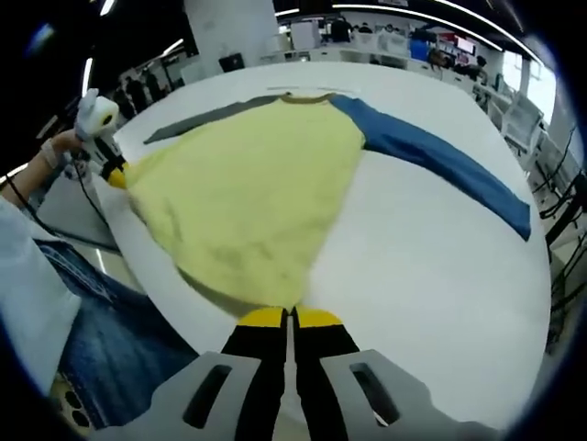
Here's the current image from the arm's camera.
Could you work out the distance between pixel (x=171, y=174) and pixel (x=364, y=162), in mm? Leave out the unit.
299

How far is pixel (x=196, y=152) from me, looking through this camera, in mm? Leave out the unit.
304

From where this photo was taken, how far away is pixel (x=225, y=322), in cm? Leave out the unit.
13.3

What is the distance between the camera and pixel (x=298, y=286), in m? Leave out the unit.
0.138

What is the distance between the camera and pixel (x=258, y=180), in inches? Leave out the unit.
8.7

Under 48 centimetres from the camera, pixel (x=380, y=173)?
yes

